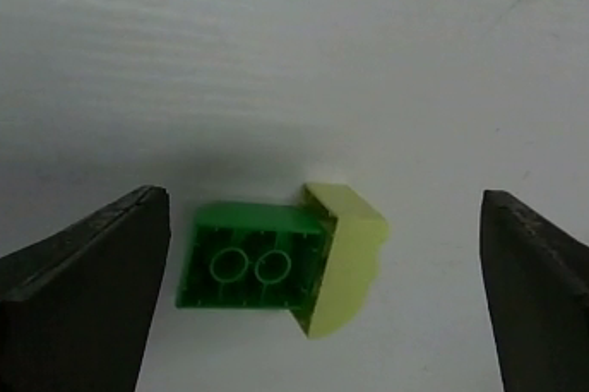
Prompt: Along the image's horizontal, which way should someone push the green lego at (x=242, y=259) to move it toward the yellow-green lego at (x=345, y=250), left or right?
Response: right

Prompt: If the column index for the yellow-green lego at (x=345, y=250) were accidentally copied from the green lego at (x=242, y=259), would it be too small or too large, with columns numbered left to right?
Response: too small

